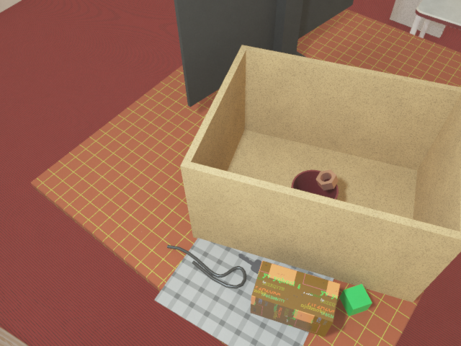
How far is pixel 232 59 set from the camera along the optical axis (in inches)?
34.60

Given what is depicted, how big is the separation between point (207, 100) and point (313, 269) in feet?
1.590

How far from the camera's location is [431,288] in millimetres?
1697

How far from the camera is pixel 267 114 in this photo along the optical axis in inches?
35.05

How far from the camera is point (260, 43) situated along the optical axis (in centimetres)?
91.4

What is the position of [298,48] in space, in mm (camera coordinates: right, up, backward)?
(183, 333, -1127)

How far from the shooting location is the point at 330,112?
2.714 feet

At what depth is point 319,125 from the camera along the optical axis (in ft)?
2.842

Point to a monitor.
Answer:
(237, 26)

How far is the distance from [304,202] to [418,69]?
68.3 cm

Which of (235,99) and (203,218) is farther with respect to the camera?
(235,99)

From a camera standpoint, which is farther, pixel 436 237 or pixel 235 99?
pixel 235 99

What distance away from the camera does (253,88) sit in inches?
33.26

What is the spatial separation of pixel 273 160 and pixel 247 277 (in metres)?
0.270

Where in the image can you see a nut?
[325,176]

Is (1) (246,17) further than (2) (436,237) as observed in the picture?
Yes

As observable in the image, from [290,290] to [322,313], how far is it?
56mm

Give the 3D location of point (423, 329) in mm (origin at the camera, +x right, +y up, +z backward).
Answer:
(735, -595, -1603)

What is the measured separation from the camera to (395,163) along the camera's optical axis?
2.891ft
